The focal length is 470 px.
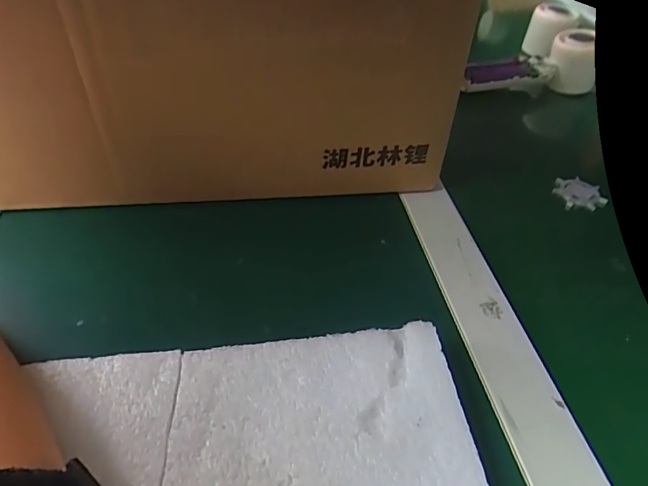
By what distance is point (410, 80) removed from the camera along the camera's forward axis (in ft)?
1.01

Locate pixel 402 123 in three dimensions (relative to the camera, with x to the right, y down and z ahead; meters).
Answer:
(0.055, -0.084, 0.331)

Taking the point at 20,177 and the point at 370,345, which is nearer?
the point at 370,345

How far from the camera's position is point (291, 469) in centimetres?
21.5

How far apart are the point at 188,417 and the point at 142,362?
0.145ft

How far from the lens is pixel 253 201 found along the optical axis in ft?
1.19

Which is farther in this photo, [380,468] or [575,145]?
[575,145]

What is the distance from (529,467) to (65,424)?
225 mm

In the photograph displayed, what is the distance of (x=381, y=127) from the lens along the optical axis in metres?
0.33

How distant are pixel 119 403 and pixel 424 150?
260 mm

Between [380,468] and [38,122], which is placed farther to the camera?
[38,122]

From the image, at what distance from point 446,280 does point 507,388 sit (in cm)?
8.4

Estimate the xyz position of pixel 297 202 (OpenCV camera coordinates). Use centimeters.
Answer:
(-2.1, -3.2, 36.9)

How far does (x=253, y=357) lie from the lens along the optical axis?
0.25m

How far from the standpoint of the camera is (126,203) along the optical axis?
1.151 feet

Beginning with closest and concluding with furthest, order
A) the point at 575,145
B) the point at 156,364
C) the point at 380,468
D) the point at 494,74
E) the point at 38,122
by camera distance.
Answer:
the point at 380,468
the point at 156,364
the point at 38,122
the point at 494,74
the point at 575,145

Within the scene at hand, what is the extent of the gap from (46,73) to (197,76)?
87 mm

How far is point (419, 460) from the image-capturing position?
219 mm

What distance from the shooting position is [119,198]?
0.35m

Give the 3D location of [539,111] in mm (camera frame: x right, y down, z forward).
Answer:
(269, -164, 590)

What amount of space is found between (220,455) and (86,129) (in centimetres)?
22.4

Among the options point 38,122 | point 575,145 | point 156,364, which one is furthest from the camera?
point 575,145

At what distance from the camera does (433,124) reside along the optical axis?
1.105ft
